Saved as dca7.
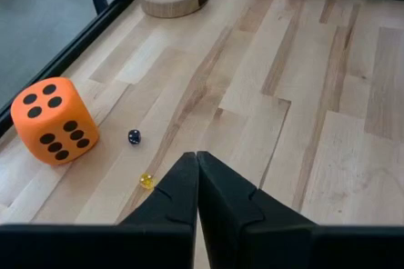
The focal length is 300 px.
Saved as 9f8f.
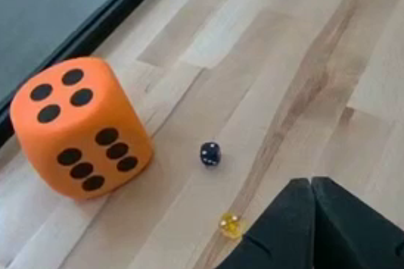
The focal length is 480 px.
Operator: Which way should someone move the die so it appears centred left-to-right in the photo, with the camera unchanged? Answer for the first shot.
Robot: right
